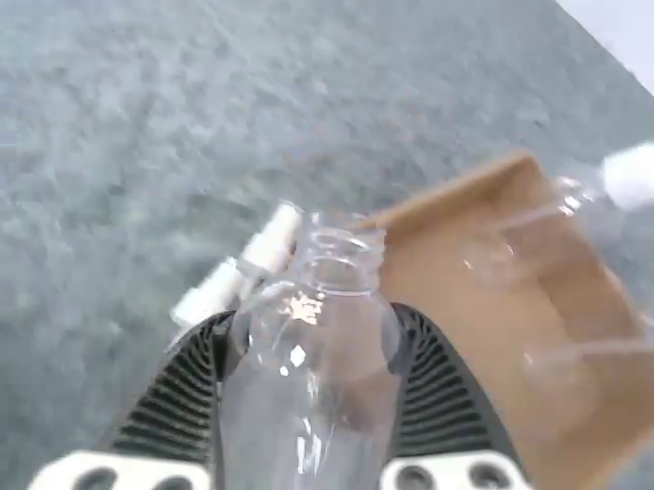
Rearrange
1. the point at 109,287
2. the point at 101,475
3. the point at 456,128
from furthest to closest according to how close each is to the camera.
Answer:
the point at 456,128 → the point at 109,287 → the point at 101,475

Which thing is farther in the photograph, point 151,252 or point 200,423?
point 151,252

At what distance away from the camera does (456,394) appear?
3.63 inches

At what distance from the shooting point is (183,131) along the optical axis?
0.896 ft

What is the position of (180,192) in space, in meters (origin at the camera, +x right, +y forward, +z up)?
(-0.088, 0.261, 0.030)

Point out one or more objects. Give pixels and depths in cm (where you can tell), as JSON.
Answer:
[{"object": "cardboard box", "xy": [470, 255], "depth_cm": 30.5}, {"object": "clear uncapped bottle", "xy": [308, 409]}]

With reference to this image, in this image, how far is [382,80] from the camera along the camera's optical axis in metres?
0.324

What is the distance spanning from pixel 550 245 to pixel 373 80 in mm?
162

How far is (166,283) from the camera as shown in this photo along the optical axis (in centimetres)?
24.4

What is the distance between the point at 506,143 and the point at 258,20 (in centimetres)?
19.3

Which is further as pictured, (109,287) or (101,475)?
(109,287)

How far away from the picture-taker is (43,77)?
0.878 ft

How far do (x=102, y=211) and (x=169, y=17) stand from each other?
0.452ft

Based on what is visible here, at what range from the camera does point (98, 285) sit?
0.237m

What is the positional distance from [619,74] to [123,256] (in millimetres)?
408

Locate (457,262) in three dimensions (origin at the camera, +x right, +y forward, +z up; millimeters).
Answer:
(79, 301, -11)

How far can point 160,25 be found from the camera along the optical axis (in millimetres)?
293

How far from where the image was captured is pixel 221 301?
9.43 inches
